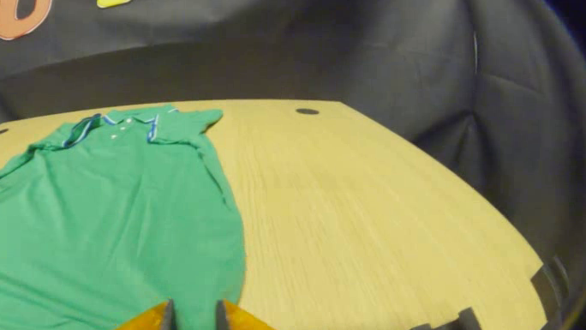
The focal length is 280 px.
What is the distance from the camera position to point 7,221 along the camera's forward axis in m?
0.167

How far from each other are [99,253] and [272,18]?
674 mm

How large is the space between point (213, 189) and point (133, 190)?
9.2 cm

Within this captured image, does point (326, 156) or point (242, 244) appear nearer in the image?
point (242, 244)

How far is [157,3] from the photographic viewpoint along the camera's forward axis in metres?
0.538

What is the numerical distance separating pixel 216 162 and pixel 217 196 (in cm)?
7.9

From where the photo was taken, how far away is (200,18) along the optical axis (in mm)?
576

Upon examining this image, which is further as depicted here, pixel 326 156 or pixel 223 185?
pixel 326 156

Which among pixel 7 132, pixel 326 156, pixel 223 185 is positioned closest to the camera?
pixel 223 185

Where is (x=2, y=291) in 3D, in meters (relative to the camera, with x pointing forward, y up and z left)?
(0.098, -0.112, 0.214)

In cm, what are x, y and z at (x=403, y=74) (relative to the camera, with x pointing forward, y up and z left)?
(69.5, 28.5, -33.4)

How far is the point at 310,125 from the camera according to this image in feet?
1.788

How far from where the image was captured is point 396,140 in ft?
1.716

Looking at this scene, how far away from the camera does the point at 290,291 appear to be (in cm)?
18.1

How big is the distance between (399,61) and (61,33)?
3.144 feet

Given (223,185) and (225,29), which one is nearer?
(223,185)

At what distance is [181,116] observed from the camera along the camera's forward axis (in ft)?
1.740

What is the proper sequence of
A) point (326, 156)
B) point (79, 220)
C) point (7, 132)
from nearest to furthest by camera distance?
point (79, 220) → point (326, 156) → point (7, 132)

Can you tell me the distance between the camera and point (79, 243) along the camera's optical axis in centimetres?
17.7

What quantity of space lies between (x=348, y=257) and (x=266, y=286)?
7.8cm

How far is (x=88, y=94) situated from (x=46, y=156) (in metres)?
0.394

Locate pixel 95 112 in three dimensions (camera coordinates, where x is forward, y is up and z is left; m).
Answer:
(0.598, 0.180, 0.519)

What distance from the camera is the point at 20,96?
0.523 metres
